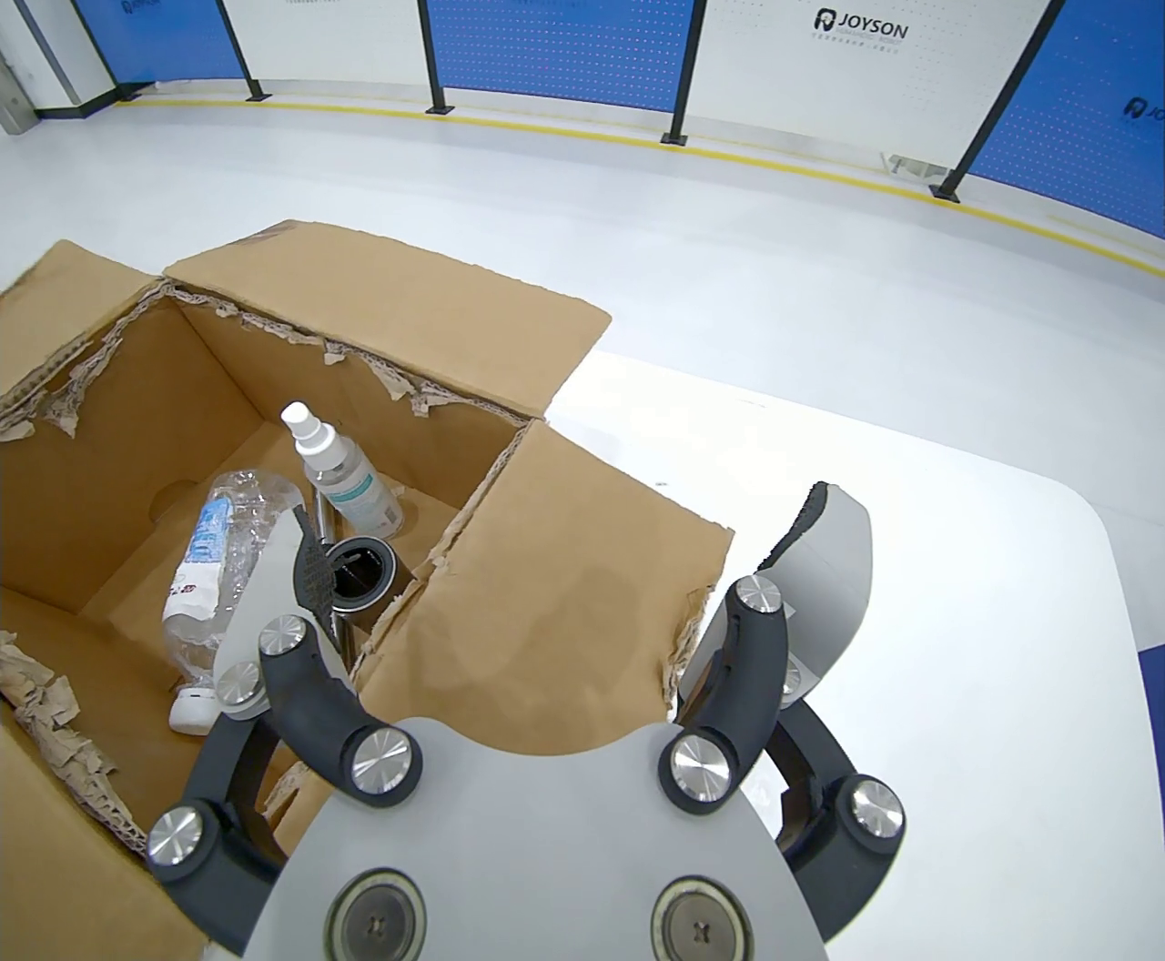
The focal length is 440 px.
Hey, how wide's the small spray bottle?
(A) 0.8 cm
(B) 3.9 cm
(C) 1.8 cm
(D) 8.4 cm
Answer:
B
